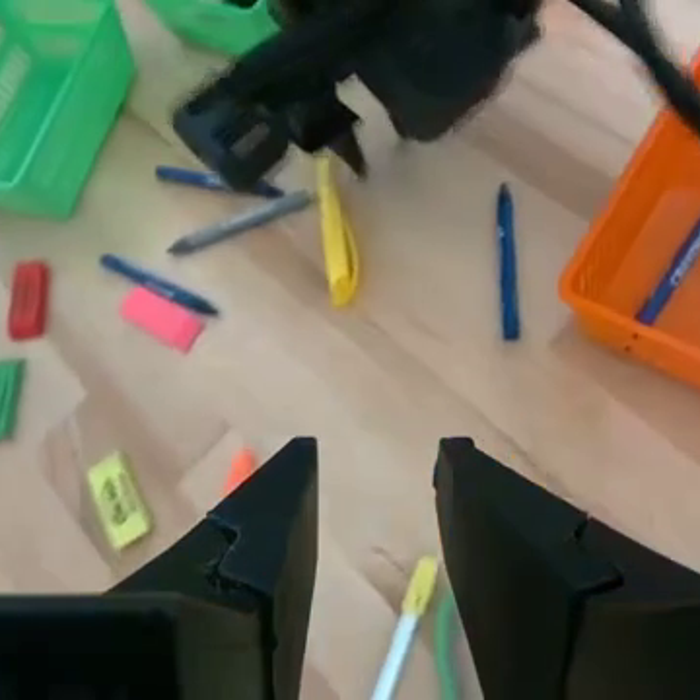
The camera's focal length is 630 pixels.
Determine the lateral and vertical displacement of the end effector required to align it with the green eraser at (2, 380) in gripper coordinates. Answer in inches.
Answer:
Left 8 in; down 3 in.
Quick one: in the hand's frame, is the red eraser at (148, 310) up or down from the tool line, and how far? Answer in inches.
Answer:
Down 2 in.
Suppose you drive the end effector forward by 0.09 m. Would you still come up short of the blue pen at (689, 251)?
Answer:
Yep.
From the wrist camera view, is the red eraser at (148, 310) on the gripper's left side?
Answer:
Yep.
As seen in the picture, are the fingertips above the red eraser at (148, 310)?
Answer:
Nope.
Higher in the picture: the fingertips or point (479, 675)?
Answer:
The fingertips.
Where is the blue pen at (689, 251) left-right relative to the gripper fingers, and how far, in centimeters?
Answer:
Right 16 cm.
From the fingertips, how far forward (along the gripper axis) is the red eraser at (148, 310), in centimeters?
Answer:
25 cm.
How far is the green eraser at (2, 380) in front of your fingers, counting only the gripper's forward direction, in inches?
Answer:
10 in.
